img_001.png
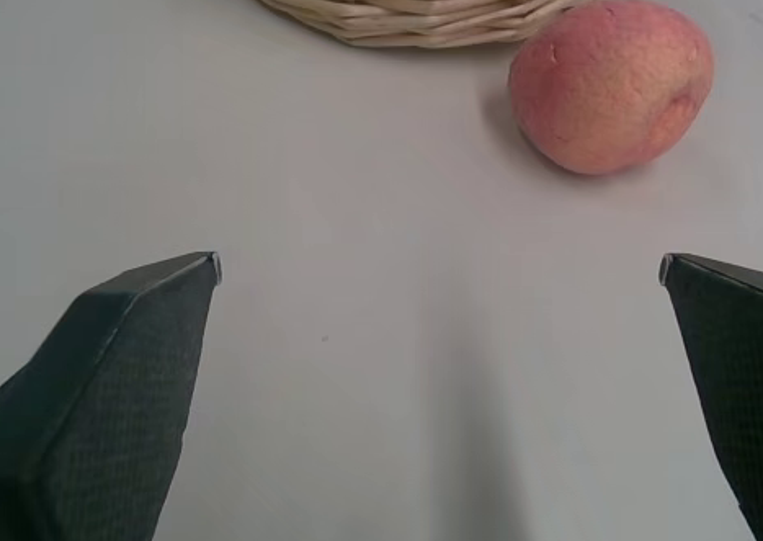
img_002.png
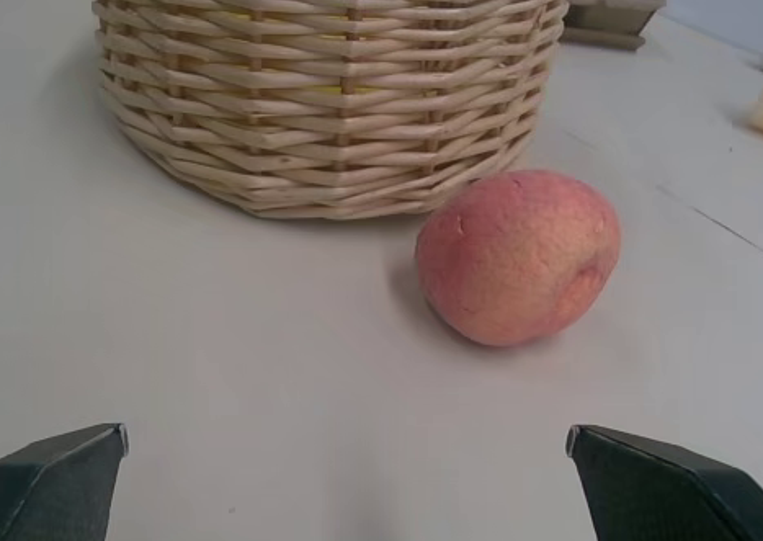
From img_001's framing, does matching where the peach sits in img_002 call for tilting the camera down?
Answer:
no
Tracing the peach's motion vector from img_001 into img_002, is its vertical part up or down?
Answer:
down
